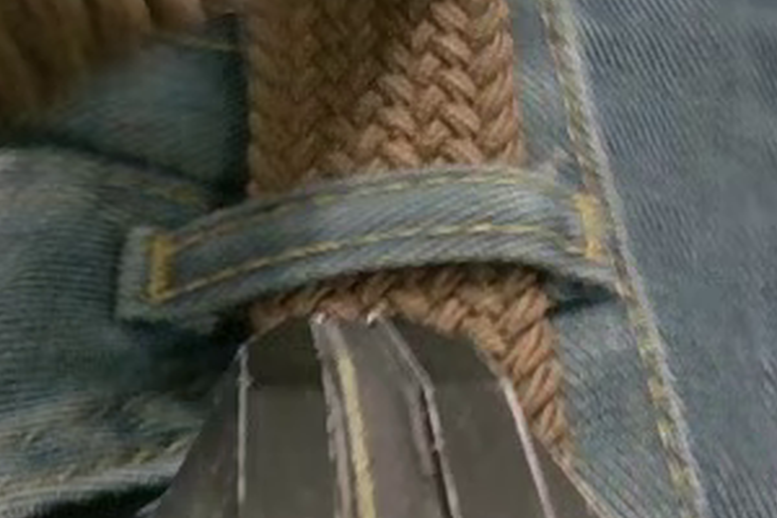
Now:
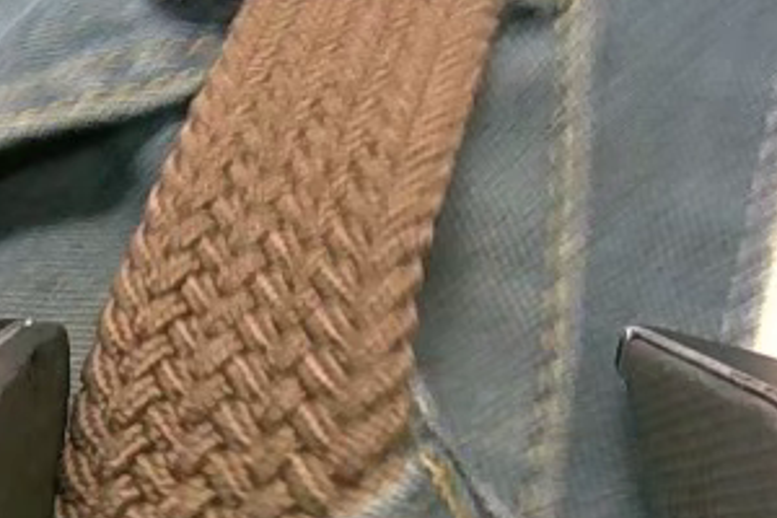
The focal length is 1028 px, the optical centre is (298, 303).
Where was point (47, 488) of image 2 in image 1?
on the gripper
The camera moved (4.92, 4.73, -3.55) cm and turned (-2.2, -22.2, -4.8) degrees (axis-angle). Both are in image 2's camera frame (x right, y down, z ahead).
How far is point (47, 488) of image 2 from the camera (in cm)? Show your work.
Match in image 1: it moves with the camera, so can't triangulate
Depth by eye ≈ 8.8 cm
